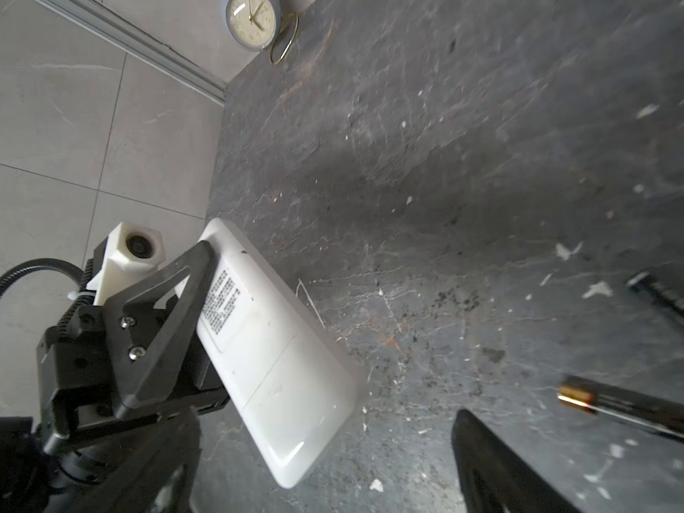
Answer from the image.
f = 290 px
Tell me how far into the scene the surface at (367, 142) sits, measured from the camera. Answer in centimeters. Approximately 29.4 centimeters
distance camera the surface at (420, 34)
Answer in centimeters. Approximately 26.9 centimeters
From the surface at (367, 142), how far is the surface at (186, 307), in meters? Approximately 0.226 meters
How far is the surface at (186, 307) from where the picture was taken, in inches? Approximately 5.8 inches
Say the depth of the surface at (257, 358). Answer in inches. Approximately 5.0 inches
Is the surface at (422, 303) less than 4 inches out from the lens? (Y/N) N
